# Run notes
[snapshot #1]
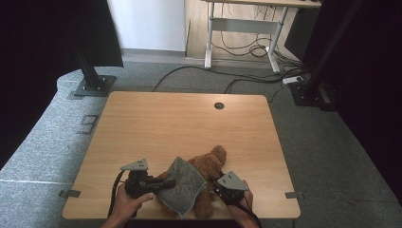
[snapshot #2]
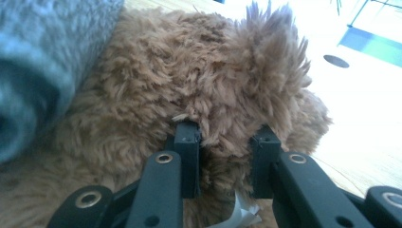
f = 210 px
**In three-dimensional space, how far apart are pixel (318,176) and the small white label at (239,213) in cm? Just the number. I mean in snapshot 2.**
4.0

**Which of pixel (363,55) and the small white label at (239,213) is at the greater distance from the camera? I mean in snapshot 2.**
pixel (363,55)

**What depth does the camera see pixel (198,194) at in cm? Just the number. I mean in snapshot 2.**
8.3

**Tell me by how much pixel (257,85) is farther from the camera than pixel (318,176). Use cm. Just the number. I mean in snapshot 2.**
2.3

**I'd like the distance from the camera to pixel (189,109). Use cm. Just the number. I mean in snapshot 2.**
8.9

